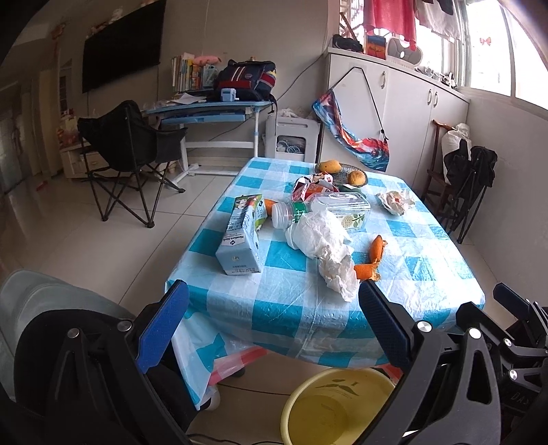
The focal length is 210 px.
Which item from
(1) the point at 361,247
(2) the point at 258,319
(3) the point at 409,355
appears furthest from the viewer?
(1) the point at 361,247

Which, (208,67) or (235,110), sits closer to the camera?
(235,110)

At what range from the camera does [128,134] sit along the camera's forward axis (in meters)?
0.723

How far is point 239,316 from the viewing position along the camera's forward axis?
0.227 meters

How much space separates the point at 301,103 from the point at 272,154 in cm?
46.9

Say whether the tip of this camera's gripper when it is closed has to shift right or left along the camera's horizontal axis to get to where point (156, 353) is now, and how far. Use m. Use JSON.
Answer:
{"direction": "left", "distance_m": 0.046}

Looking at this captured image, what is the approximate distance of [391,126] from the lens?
1.177m

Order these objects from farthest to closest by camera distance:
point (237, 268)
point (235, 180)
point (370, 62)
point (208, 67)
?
point (208, 67), point (370, 62), point (235, 180), point (237, 268)

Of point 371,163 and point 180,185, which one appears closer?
point 371,163

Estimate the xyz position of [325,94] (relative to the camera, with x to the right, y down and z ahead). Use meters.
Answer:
(0.331, -0.800, 1.121)

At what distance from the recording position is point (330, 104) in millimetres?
1143

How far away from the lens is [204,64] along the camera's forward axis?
118.9 cm

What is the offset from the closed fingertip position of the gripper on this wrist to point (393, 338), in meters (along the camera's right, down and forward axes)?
(0.049, 0.012, -0.064)

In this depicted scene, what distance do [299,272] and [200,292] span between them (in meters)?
0.127

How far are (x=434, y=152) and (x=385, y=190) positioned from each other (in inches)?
47.84

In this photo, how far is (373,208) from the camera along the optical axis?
1.391ft

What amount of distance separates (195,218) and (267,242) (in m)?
0.905

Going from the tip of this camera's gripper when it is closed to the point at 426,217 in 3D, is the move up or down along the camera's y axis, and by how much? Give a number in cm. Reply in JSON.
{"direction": "up", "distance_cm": 4.7}

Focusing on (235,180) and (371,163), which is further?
(371,163)

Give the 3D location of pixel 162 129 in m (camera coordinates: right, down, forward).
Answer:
(-0.865, -0.734, 1.387)

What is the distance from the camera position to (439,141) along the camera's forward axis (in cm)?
112.1

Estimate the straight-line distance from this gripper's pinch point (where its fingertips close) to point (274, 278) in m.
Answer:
0.130

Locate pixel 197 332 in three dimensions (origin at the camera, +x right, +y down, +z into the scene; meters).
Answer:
(-0.102, 0.149, 0.246)

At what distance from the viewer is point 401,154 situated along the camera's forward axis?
127.8cm

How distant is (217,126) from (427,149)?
1.641m

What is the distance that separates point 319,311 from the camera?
8.56 inches

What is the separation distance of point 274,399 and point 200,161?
176.9cm
